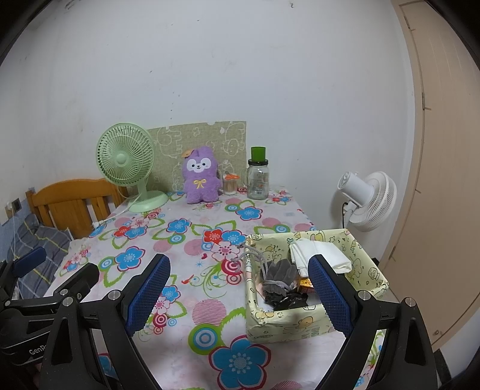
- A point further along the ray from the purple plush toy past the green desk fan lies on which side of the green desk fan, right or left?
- Left
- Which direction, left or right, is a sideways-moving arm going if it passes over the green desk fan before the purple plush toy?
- Right
